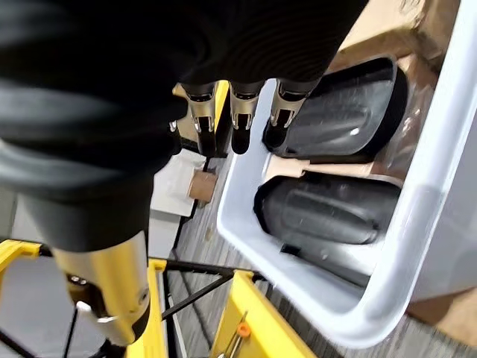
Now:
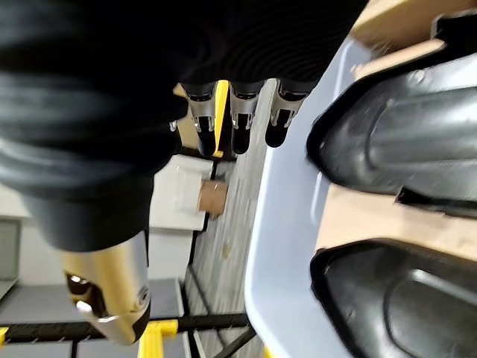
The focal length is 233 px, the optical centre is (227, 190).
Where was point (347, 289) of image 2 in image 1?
[270, 207]
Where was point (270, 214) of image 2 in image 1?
[234, 169]
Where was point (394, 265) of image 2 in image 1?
[289, 189]
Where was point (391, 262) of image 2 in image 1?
[288, 189]
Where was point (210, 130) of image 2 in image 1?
on the gripper
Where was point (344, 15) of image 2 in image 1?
on the gripper
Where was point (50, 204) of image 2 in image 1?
on the gripper
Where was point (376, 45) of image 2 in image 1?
hidden
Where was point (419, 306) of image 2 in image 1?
[295, 207]
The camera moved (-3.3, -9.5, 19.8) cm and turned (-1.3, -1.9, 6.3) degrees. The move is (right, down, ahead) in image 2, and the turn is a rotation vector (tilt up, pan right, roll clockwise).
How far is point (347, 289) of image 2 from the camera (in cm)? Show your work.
Match in image 1: (270, 207)
Lens distortion: small
Corrected for the turn = (270, 207) rotated by (1.3, 1.9, -6.3) degrees = (279, 197)
Disparity in y = 197 - 289 = -92 px
Pixels from centre = 197 - 190 = 7 px
Depth = (focal length * move down - pixels from centre * move ahead) / disparity = (233 * (-9.5) - 7 * 19.8) / (-92) = (-2213.5 - 138.6) / (-92) = -2352.1 / (-92) = 25.6 cm
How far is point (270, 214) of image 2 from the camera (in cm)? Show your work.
Match in image 1: (234, 169)
Lens distortion: small
Corrected for the turn = (234, 169) rotated by (1.3, 1.9, -6.3) degrees = (239, 163)
Disparity in y = 163 - 214 = -51 px
Pixels from centre = 163 - 190 = -27 px
Depth = (focal length * move down - pixels from centre * move ahead) / disparity = (233 * (-9.5) - (-27) * 19.8) / (-51) = (-2213.5 - (-534.6)) / (-51) = -1678.9 / (-51) = 32.9 cm
